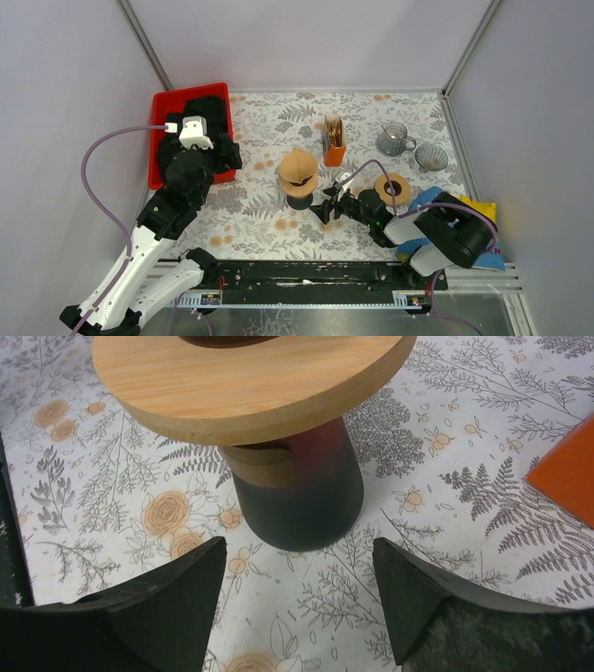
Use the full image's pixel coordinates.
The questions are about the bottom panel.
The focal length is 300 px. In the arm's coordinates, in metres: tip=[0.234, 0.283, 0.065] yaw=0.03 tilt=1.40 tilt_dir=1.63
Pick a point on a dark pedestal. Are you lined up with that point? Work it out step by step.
Dark pedestal: pixel (301, 504)
Where the gripper would land if lowered vertically: (298, 544)
Gap right in the picture ≈ 0.000 m
Gap up in the picture ≈ 0.029 m
Picture right, in the arm's axes = (cos(yaw), sin(yaw)) = (cos(0.03), sin(0.03)) = (1.000, 0.030)
Picture up, in the arm's axes = (-sin(yaw), cos(yaw)) = (-0.030, 1.000)
Move = gap right * picture right + gap up * picture up = 0.000 * (1.000, 0.030) + 0.029 * (-0.030, 1.000) = (-0.001, 0.029) m
Target = tip + move = (0.234, 0.283) + (-0.001, 0.029) = (0.233, 0.312) m
Distance to move = sqrt((-0.001)^2 + 0.029^2) = 0.029 m
Lined up (within 0.02 m)? 0.029 >= 0.02, so no
